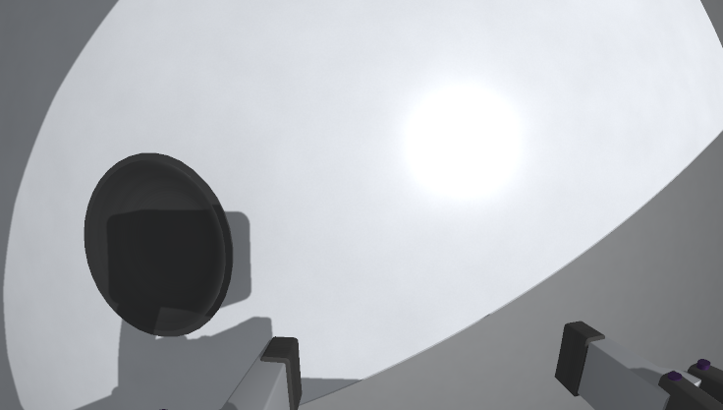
The z-distance from the camera to the bowl at (158, 245) is fifteen centimetres.
Point (654, 167) lies at roughly fifteen centimetres from the camera.
The camera sees point (427, 331) at a depth of sixteen centimetres.
Of point (719, 356) and point (135, 265), the one farther from the camera is point (719, 356).
Measured from the camera, point (440, 232) is fifteen centimetres away.
Seen from the camera, point (610, 324) lies at a depth of one hundred six centimetres.
The range from the camera to point (152, 299) is fourteen centimetres.
